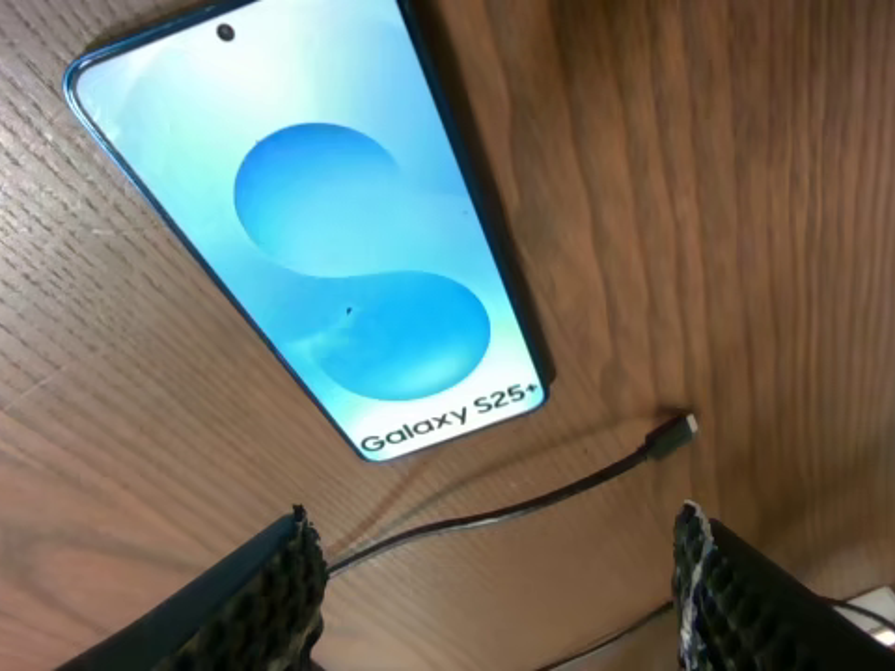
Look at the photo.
left/right shift for the phone at <260, 109> = left 5.5 centimetres
the phone at <260, 109> camera distance = 13.7 centimetres
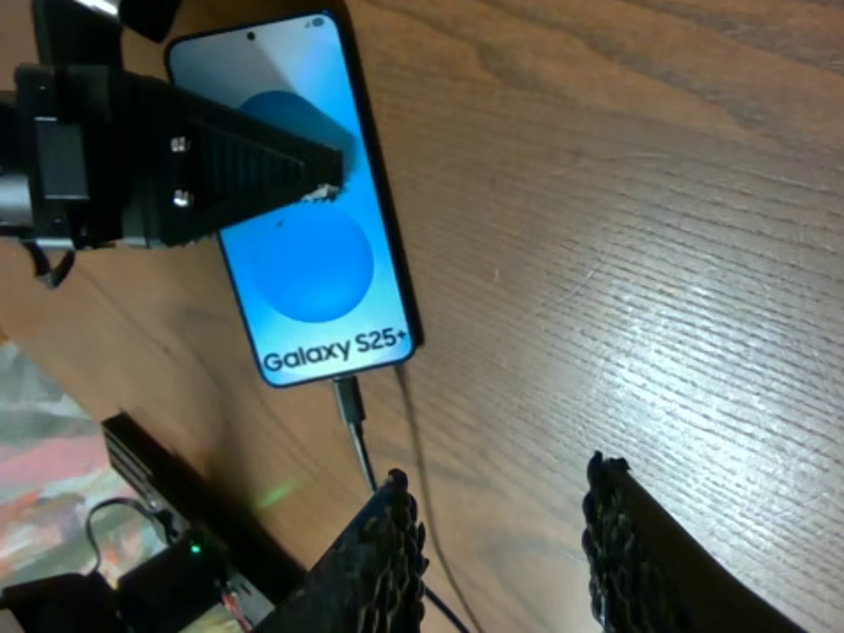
left/right shift for the phone at <316, 254> = left 7.7 centimetres
the phone at <316, 254> camera distance = 26.5 centimetres
